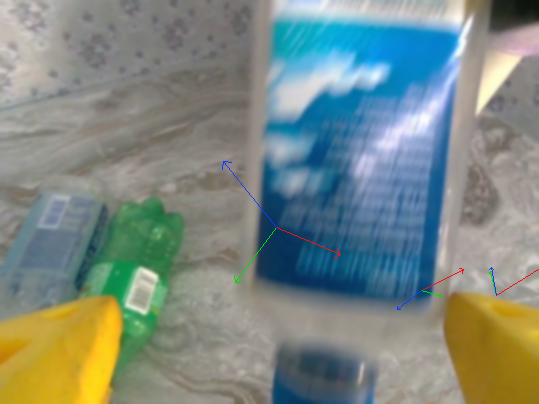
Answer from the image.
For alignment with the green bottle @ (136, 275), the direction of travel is left.
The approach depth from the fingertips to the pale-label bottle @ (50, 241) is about 16.2 cm.
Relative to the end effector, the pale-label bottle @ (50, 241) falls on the left.
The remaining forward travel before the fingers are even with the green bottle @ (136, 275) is 14.5 cm.
